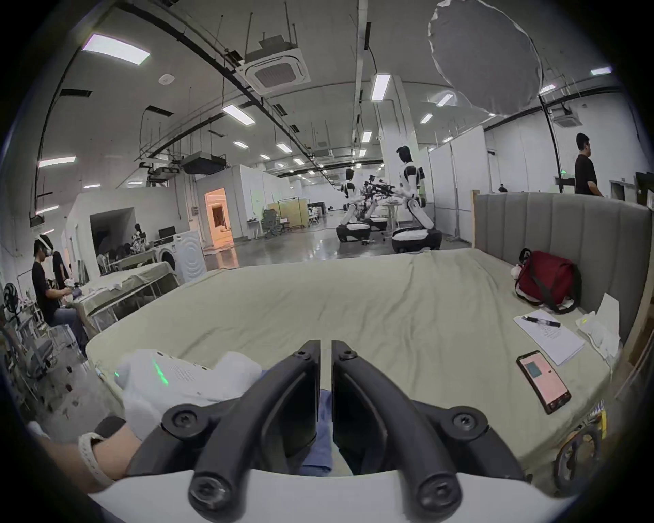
- what is distance of the spot at pixel [334, 160] to the camera
- 25.4 feet.
- Kindly provide the distance between the spot at pixel [245, 249] and the spot at pixel [162, 255].
- 10.7 feet.
- What's the as-the-crow-flies distance from the spot at pixel [418, 233] to the spot at pixel [173, 212]?
- 27.7 feet.
- Does the spot at pixel [228, 108] fall at a range of less than 4.6 feet from the camera? (yes/no)
- No.
- How far do you reckon the spot at pixel [449, 173] is from the spot at pixel [334, 160]?
- 19.6 feet.
- Estimate the camera's range to the spot at pixel [245, 249].
- 18.2 feet.
